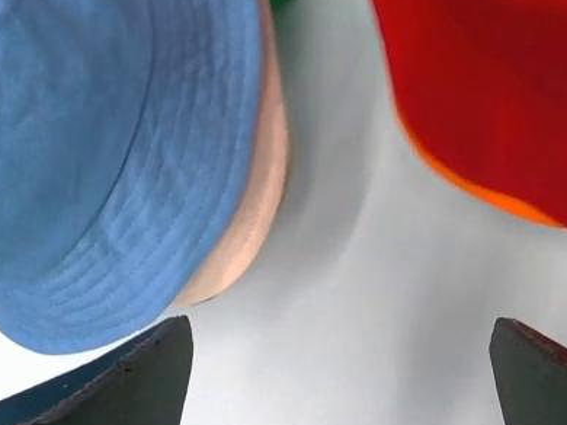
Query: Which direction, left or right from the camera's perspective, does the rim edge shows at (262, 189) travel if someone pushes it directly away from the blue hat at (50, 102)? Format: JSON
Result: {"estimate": "right"}
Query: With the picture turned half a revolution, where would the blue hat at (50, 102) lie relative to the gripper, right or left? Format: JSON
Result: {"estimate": "right"}
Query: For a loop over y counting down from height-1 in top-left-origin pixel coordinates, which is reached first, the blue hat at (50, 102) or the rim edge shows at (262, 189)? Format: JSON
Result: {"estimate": "the rim edge shows"}
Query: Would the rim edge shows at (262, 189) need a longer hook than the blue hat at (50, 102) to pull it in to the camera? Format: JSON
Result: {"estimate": "yes"}
